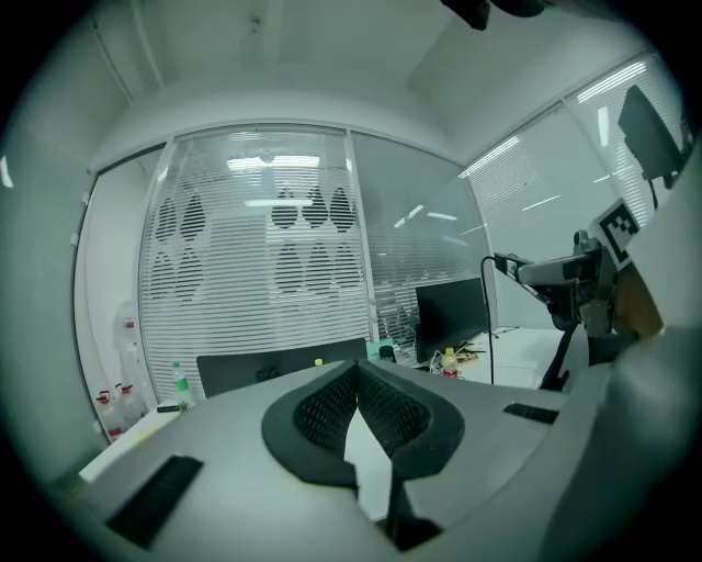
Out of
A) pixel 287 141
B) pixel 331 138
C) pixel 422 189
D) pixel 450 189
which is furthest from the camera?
pixel 450 189

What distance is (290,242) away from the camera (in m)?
0.79

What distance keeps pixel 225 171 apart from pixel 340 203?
68.5 centimetres

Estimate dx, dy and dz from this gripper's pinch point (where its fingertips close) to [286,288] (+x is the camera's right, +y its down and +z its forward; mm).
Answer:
(-319, -17, 650)

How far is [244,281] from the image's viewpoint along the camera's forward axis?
2.296ft

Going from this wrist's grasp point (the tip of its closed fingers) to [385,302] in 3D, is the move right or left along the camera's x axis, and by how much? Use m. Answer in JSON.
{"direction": "right", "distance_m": 0.176}

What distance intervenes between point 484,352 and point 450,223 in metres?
0.94

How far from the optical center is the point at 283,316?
738 mm

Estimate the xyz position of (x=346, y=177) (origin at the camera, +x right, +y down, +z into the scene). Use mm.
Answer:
(-36, -625, 905)

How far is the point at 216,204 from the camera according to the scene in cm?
67.1

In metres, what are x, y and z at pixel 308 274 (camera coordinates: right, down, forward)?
(-0.213, -0.028, 0.800)

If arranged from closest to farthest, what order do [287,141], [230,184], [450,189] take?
[230,184]
[287,141]
[450,189]

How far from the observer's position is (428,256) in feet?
3.36

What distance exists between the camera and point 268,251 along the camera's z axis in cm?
74.9

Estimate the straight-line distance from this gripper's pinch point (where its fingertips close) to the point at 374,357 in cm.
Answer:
75.6

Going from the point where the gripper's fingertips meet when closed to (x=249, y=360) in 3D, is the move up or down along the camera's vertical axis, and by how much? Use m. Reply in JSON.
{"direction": "down", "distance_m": 0.288}

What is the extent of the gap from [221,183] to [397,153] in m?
1.19

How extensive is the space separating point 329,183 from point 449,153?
4.444 feet

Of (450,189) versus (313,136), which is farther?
(450,189)

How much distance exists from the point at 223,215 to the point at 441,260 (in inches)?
52.62

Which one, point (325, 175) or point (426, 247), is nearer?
point (325, 175)

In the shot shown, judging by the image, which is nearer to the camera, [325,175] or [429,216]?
[325,175]

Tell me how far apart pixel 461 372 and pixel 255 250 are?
1.18 meters

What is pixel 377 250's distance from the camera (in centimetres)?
90.7

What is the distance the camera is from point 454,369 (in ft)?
1.77

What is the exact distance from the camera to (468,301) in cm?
88.7

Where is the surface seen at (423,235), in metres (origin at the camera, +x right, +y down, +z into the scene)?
(0.476, -0.300, 1.028)
